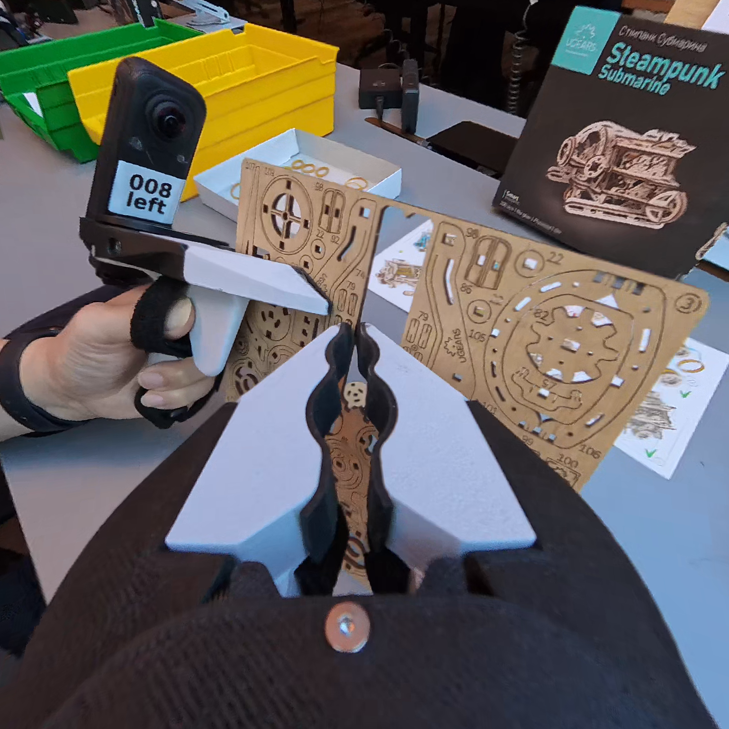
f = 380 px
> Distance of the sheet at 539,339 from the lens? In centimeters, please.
About 11.4 centimeters.
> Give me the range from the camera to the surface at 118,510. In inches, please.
Close to 2.7 inches.
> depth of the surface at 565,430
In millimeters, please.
112 millimeters.
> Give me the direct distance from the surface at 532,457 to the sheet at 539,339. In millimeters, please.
About 45 millimeters.
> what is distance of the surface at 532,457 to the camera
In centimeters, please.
About 8.1 centimeters.
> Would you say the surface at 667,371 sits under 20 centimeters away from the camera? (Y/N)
N
